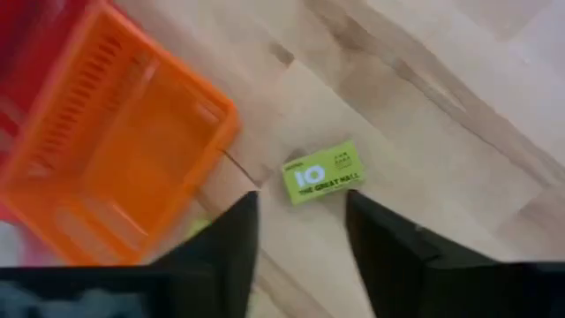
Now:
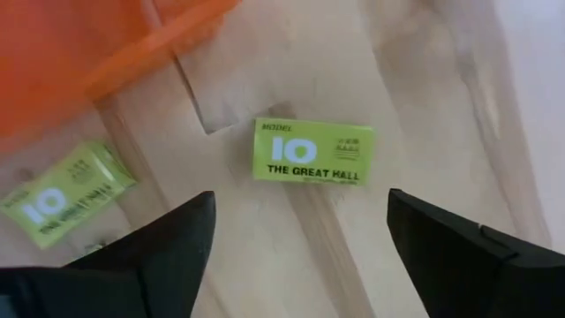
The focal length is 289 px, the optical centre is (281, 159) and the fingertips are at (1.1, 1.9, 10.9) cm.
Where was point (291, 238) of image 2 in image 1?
[340, 235]
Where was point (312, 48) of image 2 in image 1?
[297, 109]
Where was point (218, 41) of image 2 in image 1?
[243, 131]
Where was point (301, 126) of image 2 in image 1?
[308, 159]
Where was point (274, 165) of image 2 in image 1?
[303, 190]
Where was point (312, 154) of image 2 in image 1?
[322, 173]
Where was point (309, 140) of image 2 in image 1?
[316, 165]
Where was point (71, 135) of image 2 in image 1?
[188, 219]
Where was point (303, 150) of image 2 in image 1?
[315, 173]
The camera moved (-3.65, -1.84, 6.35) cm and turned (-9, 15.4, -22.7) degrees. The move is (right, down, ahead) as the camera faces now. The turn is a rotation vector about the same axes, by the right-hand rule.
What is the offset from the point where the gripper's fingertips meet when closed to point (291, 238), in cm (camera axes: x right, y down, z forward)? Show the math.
In image 1: (340, 235)
Lens distortion: small
Corrected for the turn = (340, 235) rotated by (9, -15.4, 22.7) degrees = (239, 190)
Shift in x = 239 − 291 = -52 px
Pixels from centre = 239 − 281 = -42 px
Depth = (focal length × move right − pixels from centre × move ahead) ÷ shift = (289 × (-3.65) − (-42) × 6.35) ÷ (-52) = (-1054.85 − (-266.7)) ÷ (-52) = -788.15 ÷ (-52) = 15.2 cm
Right of the camera = (x − centre x) × depth ÷ focal length = (291 − 281) × 15.2 ÷ 289 = 0.5 cm
Down from the camera = (y − centre y) × depth ÷ focal length = (238 − 159) × 15.2 ÷ 289 = 4.2 cm
Offset = (right, down, depth) − fingertips = (0.5, 4.2, 15.2) − (1.1, 1.9, 10.9) = (-0.6, 2.3, 4.3) cm
Between the fingers? no
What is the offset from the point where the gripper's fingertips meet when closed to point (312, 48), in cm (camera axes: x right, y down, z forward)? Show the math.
In image 1: (297, 109)
Lens distortion: small
Corrected for the turn = (297, 109) rotated by (9, -15.4, 22.7) degrees = (248, 56)
Shift in x = 248 − 312 = -64 px
Pixels from centre = 248 − 281 = -33 px
Depth = (focal length × move right − pixels from centre × move ahead) ÷ shift = (289 × (-3.65) − (-33) × 6.35) ÷ (-64) = (-1054.85 − (-209.55)) ÷ (-64) = -845.3 ÷ (-64) = 13.2 cm
Right of the camera = (x − centre x) × depth ÷ focal length = (312 − 281) × 13.2 ÷ 289 = 1.4 cm
Down from the camera = (y − centre y) × depth ÷ focal length = (48 − 159) × 13.2 ÷ 289 = -5.1 cm
Offset = (right, down, depth) − fingertips = (1.4, -5.1, 13.2) − (1.1, 1.9, 10.9) = (0.3, -7.0, 2.3) cm
Between the fingers? no
